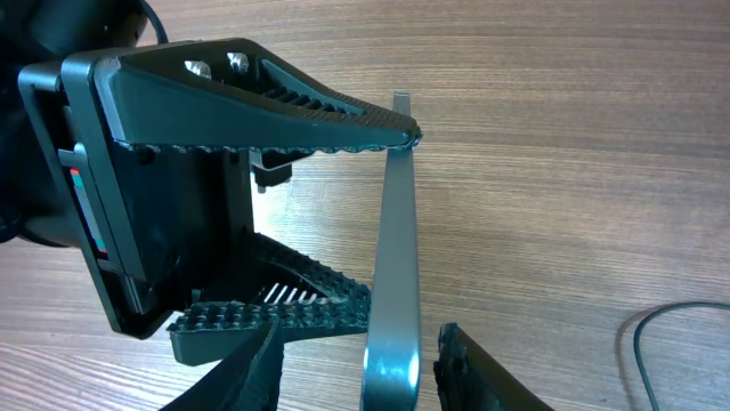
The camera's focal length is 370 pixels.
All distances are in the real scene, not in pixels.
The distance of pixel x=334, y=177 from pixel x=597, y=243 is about 269 millimetres.
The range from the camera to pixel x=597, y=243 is 347 millimetres.
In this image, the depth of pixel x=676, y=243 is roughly 335 millimetres.
